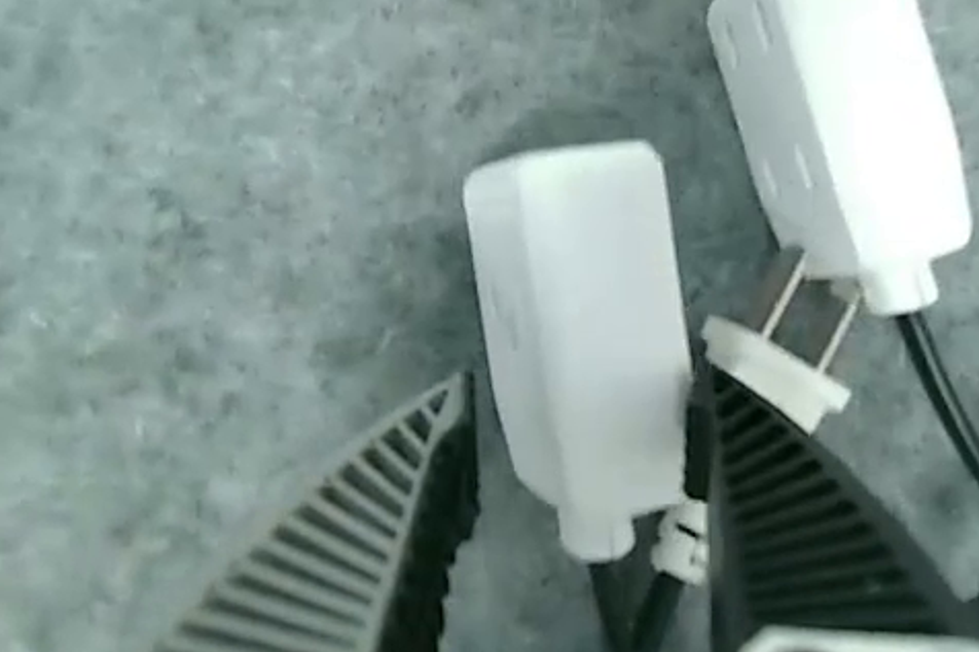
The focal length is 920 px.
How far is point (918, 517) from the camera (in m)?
0.159
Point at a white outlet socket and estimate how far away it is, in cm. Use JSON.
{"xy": [570, 323], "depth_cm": 12.0}
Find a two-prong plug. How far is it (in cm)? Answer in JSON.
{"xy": [774, 358], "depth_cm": 14.2}
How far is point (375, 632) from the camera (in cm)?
8.1
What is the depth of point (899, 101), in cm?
13.6
